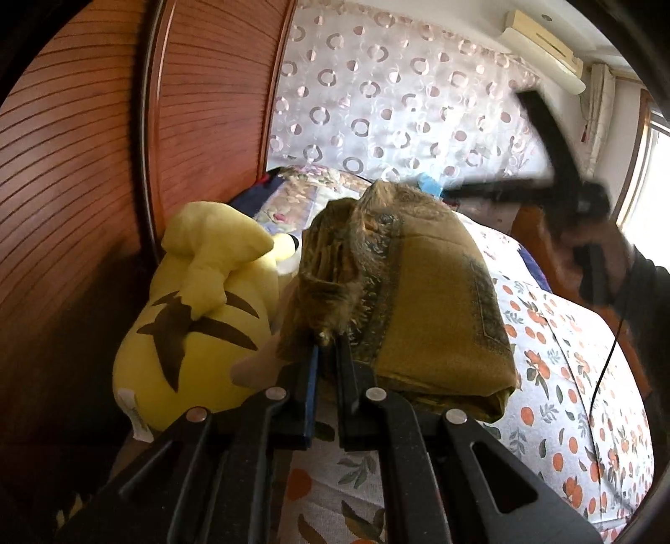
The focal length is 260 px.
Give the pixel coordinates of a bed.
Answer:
(557, 376)

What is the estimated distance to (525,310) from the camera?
0.269m

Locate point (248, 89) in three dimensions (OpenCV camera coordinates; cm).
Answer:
(-25.6, -62.6, 64.4)

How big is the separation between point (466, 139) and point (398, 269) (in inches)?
77.07

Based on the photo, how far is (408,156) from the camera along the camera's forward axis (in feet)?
5.534

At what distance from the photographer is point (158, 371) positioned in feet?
0.675

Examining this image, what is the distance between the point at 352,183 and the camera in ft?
3.903

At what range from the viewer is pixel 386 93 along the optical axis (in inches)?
55.64

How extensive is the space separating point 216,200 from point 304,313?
0.753m

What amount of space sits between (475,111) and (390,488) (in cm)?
212.0

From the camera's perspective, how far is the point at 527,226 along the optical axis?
1.624 metres

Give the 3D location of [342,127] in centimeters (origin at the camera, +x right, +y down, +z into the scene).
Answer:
(10.5, -110.7, 162.0)

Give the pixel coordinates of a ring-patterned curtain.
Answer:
[397, 96]

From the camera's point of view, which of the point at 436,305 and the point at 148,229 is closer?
the point at 436,305

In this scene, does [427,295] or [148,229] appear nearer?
[427,295]

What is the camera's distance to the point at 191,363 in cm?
21.9

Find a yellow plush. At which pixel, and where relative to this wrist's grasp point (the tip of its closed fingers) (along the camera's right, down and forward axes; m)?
(201, 318), offset (-0.138, 0.006, 0.128)

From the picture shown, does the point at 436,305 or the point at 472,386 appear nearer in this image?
the point at 472,386

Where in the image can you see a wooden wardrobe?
(83,167)

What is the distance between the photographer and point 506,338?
0.139m

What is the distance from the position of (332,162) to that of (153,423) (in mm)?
1926

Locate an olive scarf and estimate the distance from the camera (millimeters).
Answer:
(435, 301), 156 millimeters
